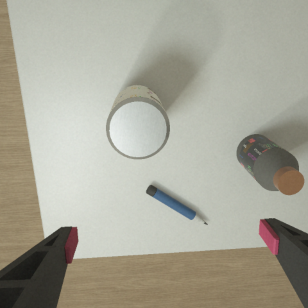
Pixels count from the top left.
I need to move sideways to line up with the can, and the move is 1.2 centimeters to the left.
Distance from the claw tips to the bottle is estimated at 28.9 centimeters.
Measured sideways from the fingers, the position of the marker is 4.0 centimeters to the right.
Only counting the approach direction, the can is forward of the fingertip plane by 21.3 centimeters.
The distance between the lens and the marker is 47.6 centimeters.
